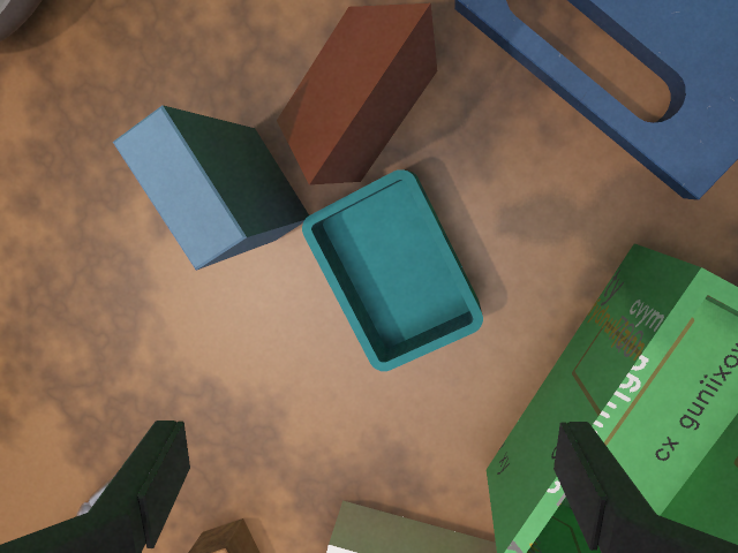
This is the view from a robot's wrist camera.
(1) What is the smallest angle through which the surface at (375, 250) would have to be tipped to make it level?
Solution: 0°
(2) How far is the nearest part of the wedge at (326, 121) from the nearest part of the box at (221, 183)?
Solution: 1.0 cm
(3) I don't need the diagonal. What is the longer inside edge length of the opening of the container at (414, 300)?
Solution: 6.7 cm
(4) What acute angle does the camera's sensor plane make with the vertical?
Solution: 77°
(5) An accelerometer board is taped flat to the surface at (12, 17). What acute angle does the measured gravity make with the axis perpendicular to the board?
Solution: 83°
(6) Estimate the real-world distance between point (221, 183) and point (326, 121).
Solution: 4.0 cm
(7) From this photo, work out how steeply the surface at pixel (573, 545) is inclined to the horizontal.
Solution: 90°
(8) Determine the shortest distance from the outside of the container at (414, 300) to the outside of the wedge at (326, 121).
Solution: 0.4 cm
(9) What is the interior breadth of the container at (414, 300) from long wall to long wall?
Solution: 4.4 cm
